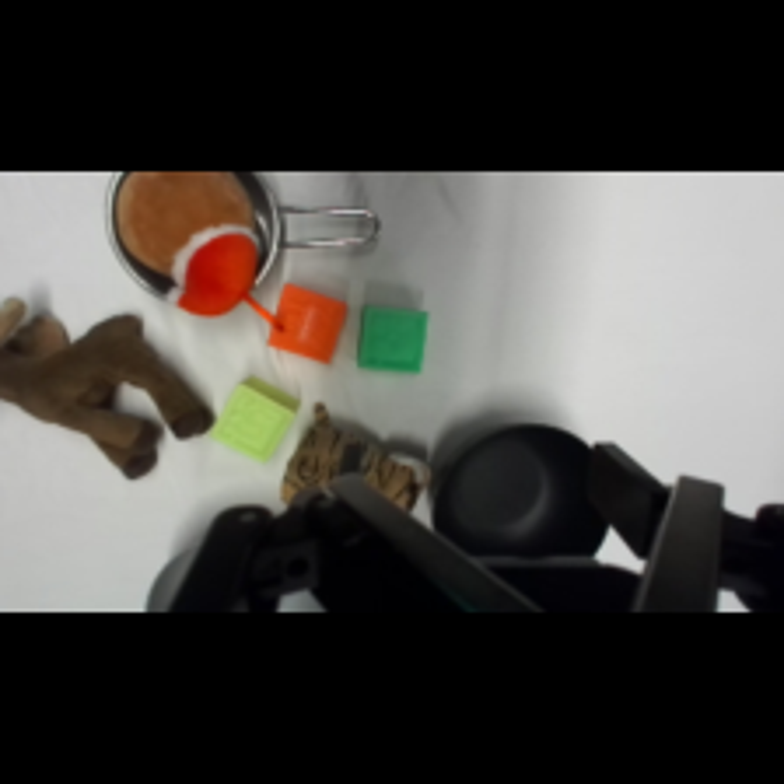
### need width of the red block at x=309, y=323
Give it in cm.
5.2

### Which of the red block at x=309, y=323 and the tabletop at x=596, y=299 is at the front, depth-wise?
red block

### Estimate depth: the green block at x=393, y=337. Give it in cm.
38.2

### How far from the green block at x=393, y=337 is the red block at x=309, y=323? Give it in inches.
3.0

